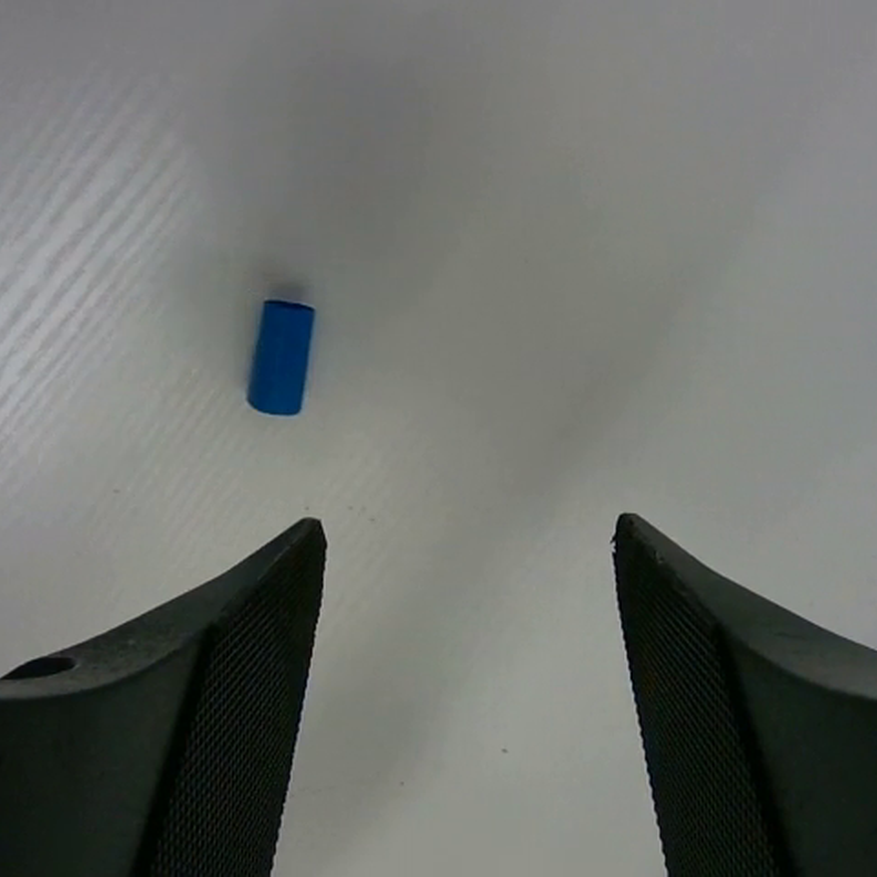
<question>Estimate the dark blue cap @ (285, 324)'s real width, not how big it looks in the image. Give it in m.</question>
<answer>0.015</answer>
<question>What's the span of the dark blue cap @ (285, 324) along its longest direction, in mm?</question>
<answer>32</answer>
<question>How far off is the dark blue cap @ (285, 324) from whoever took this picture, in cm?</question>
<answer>20.0</answer>
